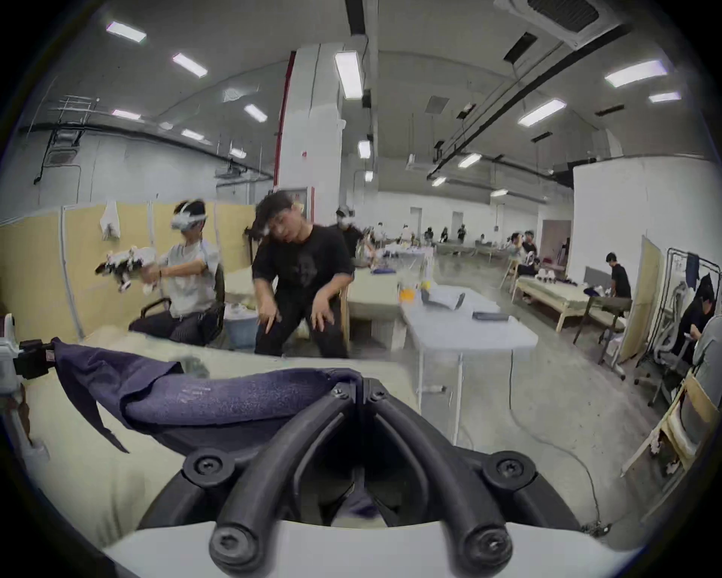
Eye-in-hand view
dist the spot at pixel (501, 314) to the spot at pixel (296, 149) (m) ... 4.00
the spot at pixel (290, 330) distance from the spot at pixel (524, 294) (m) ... 3.81
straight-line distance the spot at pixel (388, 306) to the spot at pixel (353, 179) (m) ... 8.02
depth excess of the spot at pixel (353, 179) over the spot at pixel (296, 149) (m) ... 4.85
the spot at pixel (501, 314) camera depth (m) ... 0.67
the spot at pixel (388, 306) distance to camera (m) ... 1.53
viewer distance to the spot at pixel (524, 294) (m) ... 3.07
